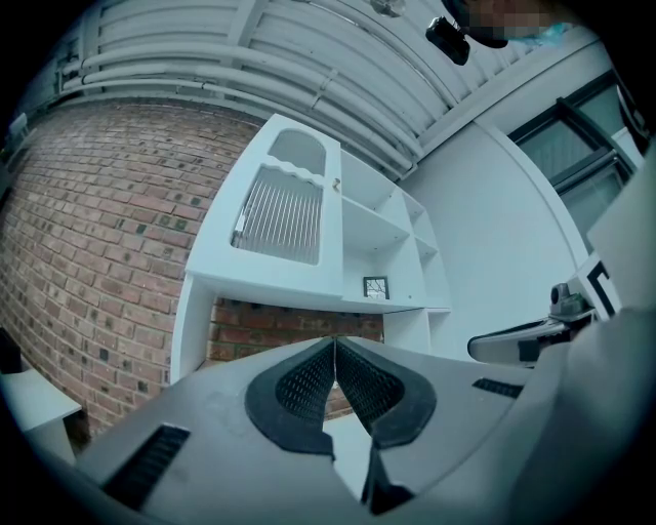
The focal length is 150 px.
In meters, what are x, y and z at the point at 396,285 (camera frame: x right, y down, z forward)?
(0.290, 0.102, 0.653)

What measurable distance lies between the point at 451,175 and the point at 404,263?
1.123 meters

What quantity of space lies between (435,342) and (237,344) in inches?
34.85

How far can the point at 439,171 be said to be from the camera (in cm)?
114.9

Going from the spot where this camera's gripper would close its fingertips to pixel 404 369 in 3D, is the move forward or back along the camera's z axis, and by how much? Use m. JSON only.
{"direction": "back", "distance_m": 0.054}

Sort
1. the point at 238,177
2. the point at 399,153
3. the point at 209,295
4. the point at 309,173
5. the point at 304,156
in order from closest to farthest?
the point at 238,177
the point at 209,295
the point at 309,173
the point at 304,156
the point at 399,153

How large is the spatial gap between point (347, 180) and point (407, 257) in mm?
479

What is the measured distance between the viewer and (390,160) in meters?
1.227

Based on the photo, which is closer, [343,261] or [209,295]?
[209,295]

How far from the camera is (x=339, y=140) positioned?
108.5 cm

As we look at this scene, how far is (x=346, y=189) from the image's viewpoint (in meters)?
0.786

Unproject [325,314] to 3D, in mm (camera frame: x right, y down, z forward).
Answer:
(-22, 217, 629)

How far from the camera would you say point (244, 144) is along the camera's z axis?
27.38 inches

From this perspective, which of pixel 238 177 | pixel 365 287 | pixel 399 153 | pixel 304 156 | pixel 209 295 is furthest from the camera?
pixel 399 153

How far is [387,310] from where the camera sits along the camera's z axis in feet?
1.812

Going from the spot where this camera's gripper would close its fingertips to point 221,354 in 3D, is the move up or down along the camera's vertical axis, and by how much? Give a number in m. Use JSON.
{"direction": "down", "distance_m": 0.240}

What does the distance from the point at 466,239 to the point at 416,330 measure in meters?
0.869

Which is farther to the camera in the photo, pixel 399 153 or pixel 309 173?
pixel 399 153

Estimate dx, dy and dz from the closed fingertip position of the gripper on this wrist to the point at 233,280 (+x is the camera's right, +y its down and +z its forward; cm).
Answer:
(-16.7, -2.4, 11.8)

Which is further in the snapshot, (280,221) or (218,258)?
(280,221)

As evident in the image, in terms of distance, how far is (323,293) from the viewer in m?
0.295

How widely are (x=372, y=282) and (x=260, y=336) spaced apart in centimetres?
51.5

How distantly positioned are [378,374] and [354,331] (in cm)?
67.1

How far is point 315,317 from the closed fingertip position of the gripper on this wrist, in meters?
0.525

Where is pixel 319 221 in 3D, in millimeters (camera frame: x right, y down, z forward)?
(-27, -95, 357)

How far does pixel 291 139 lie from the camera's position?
43.1cm

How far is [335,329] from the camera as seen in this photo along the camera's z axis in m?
0.628
